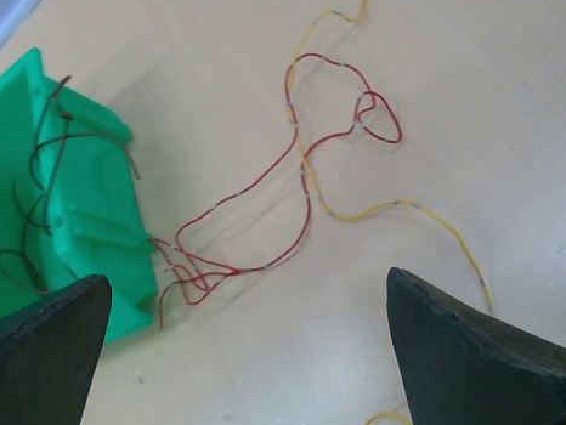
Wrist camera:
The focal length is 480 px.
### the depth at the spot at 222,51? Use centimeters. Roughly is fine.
Looks like 33 centimeters.

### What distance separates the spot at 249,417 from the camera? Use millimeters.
It's roughly 258 millimeters from the lens.

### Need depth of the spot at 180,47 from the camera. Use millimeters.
346 millimeters.

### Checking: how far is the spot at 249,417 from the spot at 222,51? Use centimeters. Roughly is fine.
About 23 centimeters apart.

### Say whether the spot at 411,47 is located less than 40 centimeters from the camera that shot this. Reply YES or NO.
YES

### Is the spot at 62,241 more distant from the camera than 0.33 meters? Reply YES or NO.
NO

